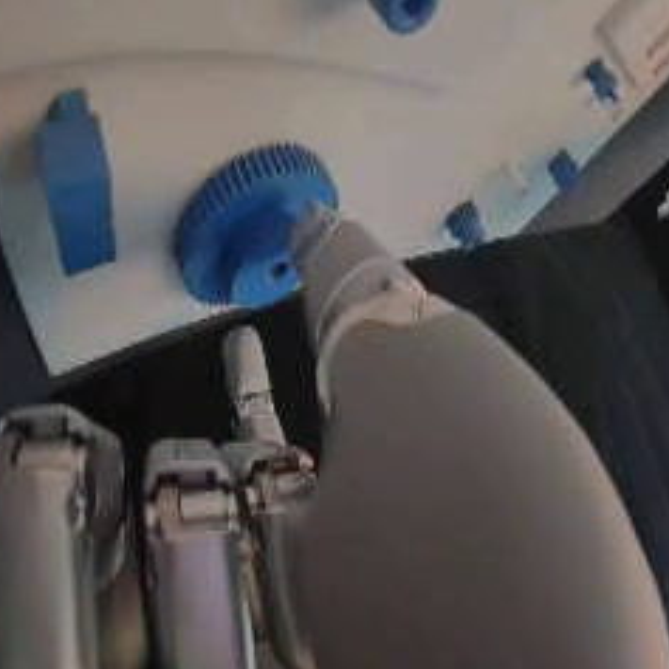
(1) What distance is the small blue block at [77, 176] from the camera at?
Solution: 57 mm.
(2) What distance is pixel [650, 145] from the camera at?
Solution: 348 mm.
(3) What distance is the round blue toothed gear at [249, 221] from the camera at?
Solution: 116 mm.
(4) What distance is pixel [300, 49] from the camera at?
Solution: 77 mm.
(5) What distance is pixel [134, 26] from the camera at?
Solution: 54 mm.
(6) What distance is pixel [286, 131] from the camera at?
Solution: 110 mm.
